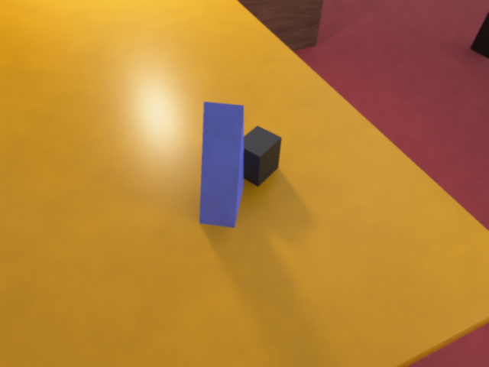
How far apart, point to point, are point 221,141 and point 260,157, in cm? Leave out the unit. 6
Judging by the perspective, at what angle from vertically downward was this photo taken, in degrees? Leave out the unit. 43
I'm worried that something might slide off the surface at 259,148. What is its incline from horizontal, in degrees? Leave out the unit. 0
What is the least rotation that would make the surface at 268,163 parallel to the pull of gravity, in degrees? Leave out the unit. 0
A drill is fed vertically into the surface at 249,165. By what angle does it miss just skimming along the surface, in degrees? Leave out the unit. 0
